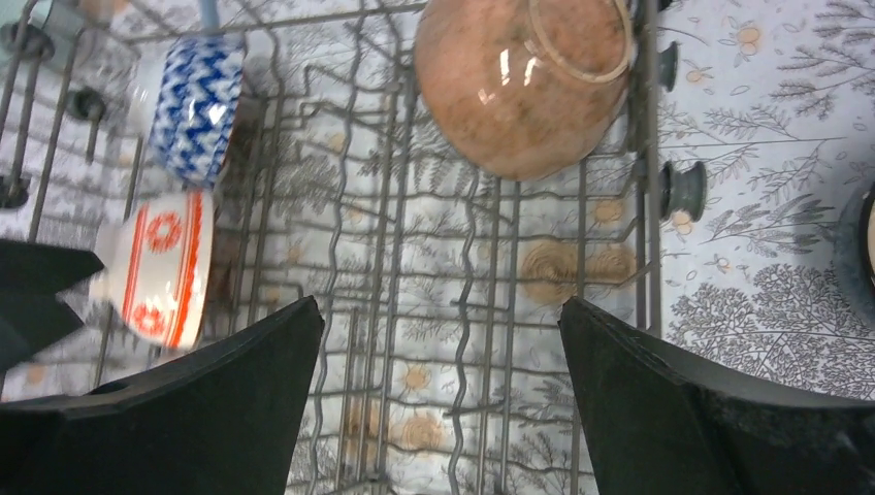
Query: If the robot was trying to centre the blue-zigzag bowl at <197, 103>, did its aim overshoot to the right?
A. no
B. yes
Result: B. yes
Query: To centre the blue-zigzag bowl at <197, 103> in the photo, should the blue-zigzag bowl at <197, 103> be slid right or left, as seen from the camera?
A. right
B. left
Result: A. right
